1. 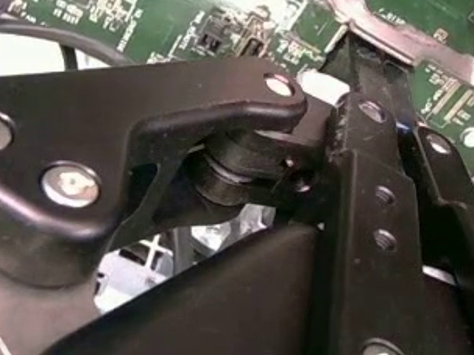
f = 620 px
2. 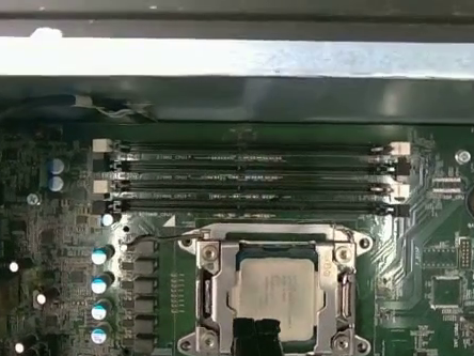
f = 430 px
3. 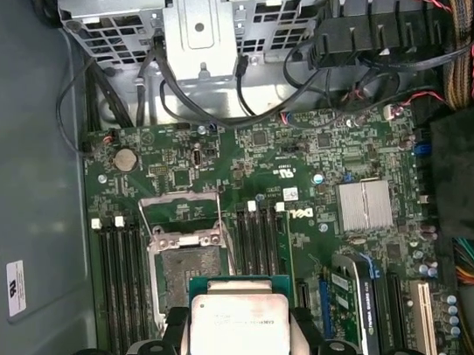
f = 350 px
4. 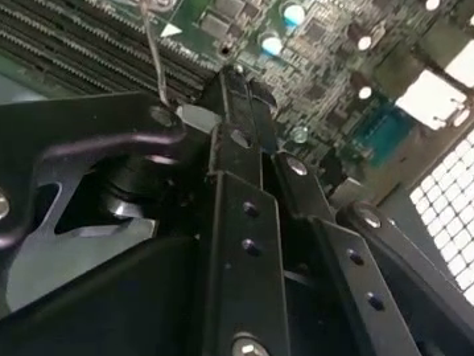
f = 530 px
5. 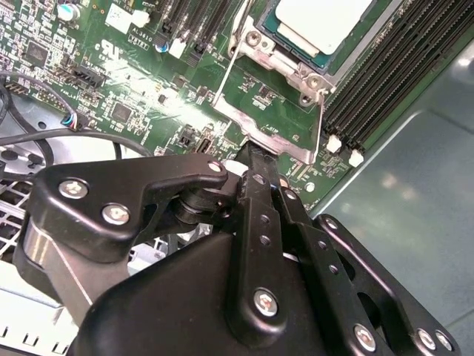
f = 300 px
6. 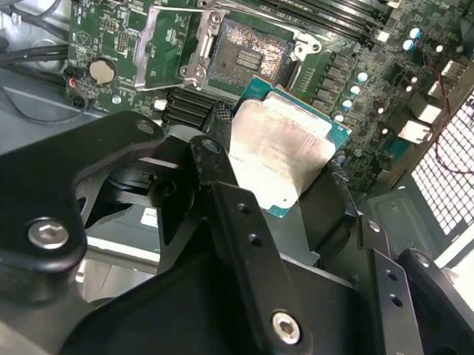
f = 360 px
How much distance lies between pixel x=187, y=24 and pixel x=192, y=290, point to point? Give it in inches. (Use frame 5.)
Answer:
Estimated: 6.1 in.
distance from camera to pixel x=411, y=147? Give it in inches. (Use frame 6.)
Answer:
The depth is 12.4 in.
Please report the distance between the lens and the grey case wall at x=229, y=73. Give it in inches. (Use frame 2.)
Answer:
Around 3.0 in.
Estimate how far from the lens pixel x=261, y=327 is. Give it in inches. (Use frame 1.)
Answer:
It's about 2.8 in away.
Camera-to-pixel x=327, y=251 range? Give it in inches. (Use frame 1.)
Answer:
3.1 in from the camera.
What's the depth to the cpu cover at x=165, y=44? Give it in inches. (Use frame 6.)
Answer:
Roughly 11.5 in.
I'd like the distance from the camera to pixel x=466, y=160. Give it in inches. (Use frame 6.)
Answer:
Its depth is about 9.9 in.
